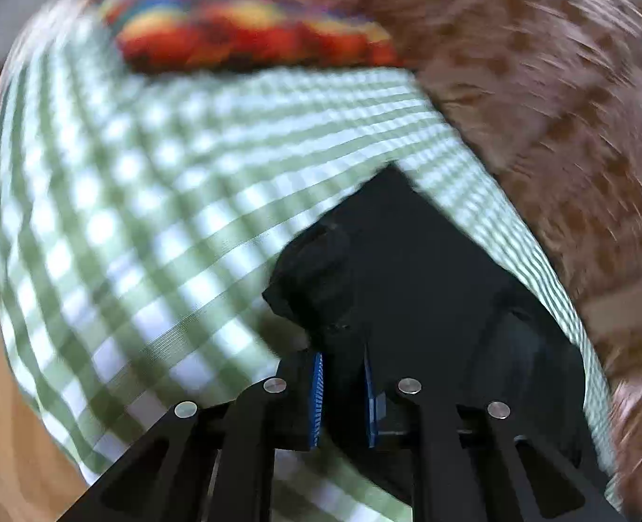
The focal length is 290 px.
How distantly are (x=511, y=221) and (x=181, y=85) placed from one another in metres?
0.47

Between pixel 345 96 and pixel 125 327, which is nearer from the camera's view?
pixel 125 327

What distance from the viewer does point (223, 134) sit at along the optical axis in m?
0.20

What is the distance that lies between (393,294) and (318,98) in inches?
9.10

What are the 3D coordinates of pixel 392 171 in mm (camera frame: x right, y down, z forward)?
(67, -85, 261)

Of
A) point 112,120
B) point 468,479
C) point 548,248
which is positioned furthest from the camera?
point 548,248

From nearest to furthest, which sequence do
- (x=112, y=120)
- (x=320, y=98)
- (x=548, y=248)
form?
(x=112, y=120)
(x=320, y=98)
(x=548, y=248)

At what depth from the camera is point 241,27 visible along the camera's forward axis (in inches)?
7.23

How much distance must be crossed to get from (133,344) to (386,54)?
47.9 cm

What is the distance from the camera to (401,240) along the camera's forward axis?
223 millimetres

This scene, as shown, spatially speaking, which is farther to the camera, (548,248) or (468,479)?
(548,248)

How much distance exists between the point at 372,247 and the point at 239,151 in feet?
0.40

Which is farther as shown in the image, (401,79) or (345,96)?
(401,79)

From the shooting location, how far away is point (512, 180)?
40.8cm

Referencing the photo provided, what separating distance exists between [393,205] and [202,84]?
0.20 meters

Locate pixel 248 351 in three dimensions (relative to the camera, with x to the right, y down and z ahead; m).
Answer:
(-0.037, 0.046, 0.140)

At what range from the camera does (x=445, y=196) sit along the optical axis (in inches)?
12.48

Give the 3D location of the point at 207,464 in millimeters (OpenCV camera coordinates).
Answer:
(-32, 54, 59)

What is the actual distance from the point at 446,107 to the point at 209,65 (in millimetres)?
393

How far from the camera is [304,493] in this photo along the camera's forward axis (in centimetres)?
11.5

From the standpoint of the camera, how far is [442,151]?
0.37 meters

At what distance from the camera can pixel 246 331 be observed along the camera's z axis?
0.14m

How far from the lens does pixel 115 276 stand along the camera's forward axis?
4.84 inches
